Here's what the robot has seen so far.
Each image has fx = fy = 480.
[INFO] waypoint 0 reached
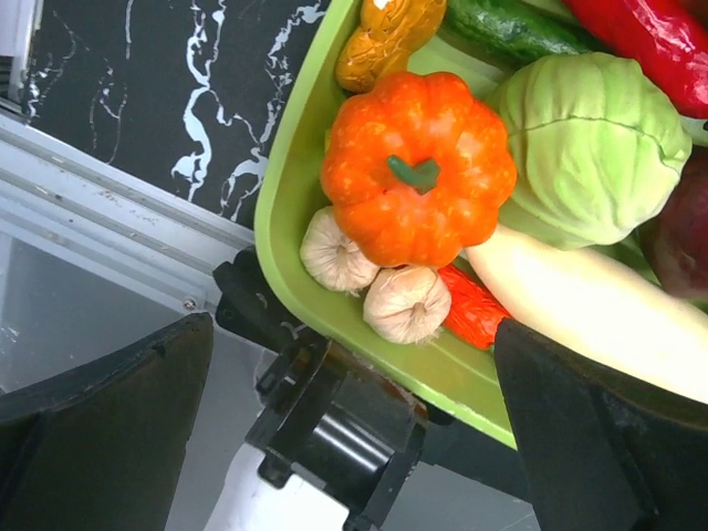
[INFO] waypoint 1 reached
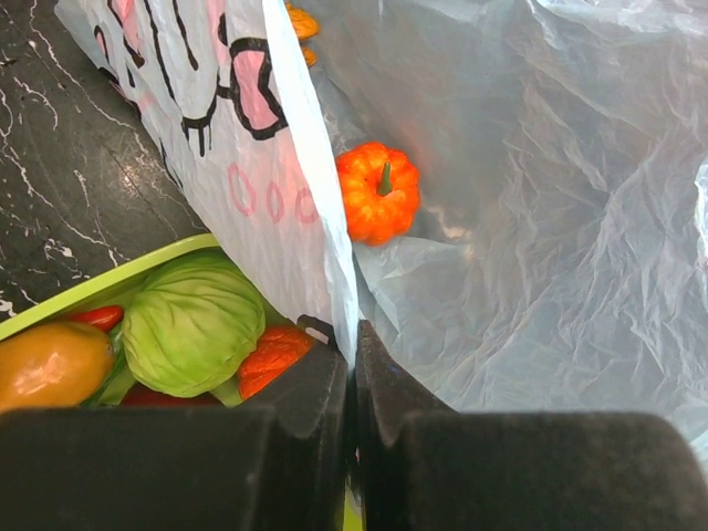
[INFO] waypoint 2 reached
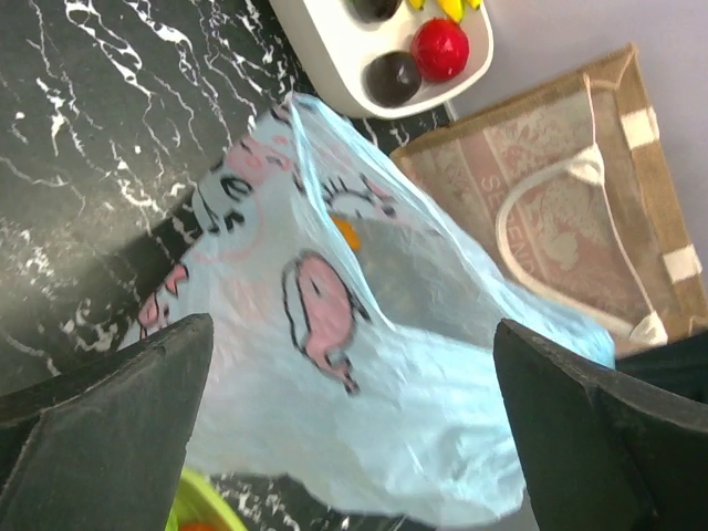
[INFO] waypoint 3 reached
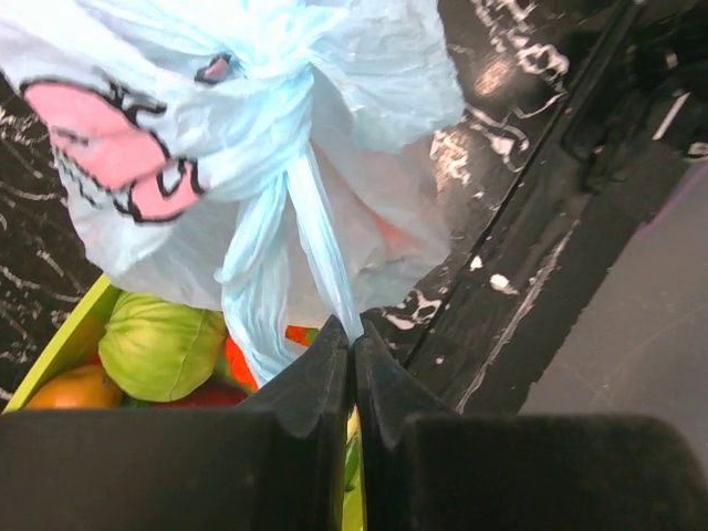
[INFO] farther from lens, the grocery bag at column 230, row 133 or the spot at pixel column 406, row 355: the spot at pixel column 406, row 355
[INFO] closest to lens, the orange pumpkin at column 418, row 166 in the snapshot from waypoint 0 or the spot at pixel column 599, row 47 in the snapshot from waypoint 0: the orange pumpkin at column 418, row 166 in the snapshot from waypoint 0
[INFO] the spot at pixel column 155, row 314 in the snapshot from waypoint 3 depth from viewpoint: 32 cm
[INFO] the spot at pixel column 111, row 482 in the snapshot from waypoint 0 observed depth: 9 cm
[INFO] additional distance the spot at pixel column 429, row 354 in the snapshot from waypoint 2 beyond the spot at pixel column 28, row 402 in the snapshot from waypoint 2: 12 cm
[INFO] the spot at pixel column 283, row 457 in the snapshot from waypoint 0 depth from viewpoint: 21 cm
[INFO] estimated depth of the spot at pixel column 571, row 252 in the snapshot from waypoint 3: 43 cm
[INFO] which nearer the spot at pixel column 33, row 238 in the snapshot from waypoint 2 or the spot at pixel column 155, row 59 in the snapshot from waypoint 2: the spot at pixel column 33, row 238 in the snapshot from waypoint 2
